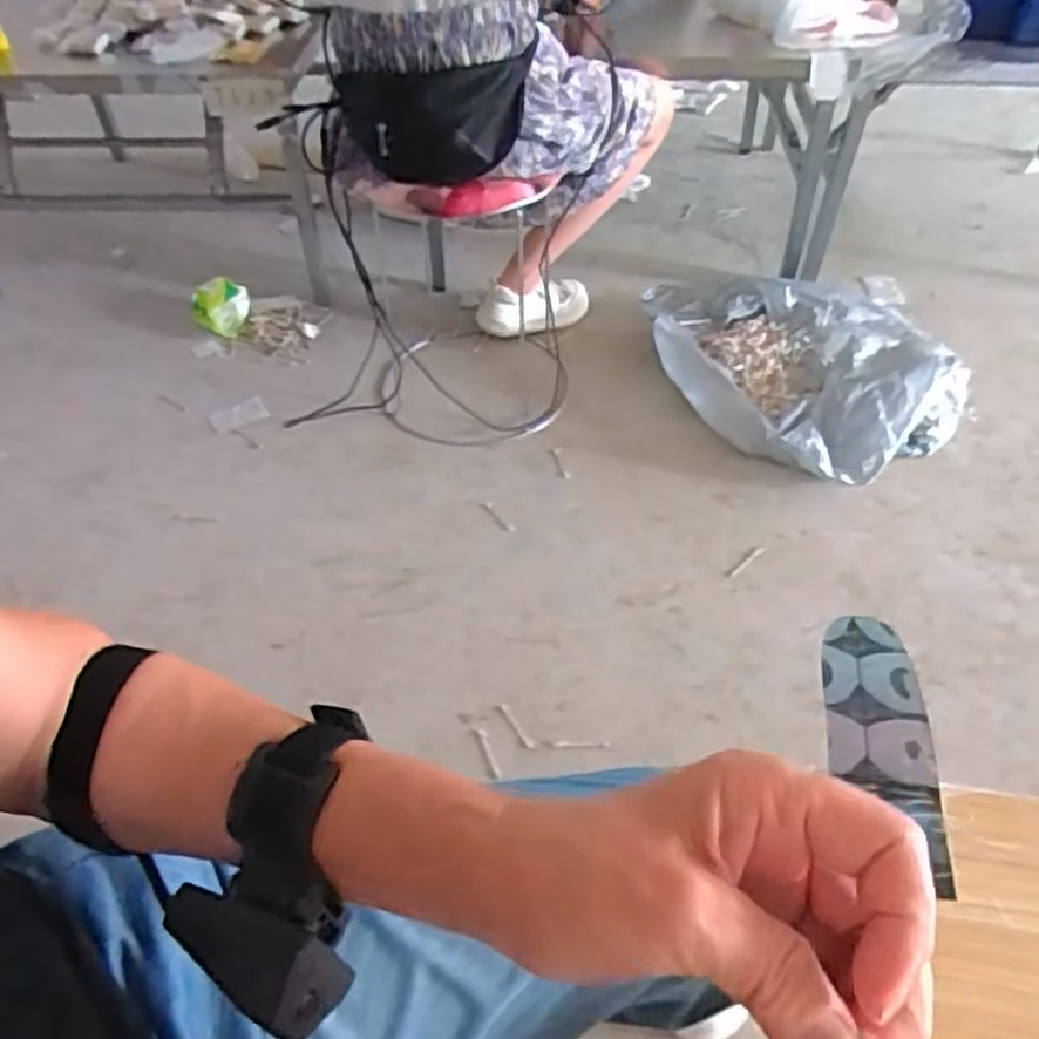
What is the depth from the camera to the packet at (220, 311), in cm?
168.3
